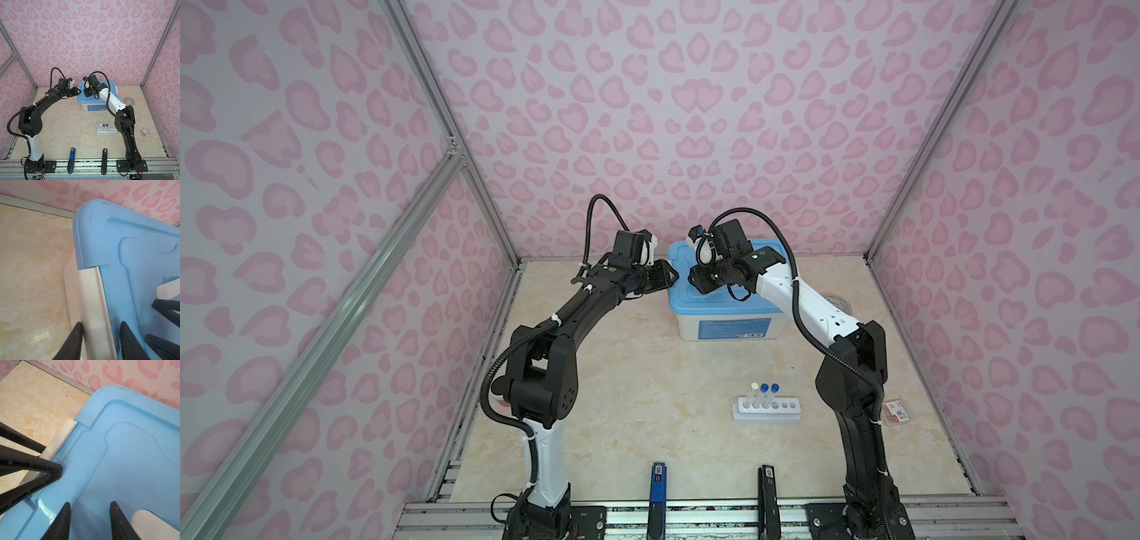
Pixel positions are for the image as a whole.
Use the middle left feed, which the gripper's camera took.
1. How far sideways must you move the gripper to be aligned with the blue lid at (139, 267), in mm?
53 mm right
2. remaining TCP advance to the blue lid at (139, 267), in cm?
5.7 cm
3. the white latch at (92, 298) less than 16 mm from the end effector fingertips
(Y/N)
N
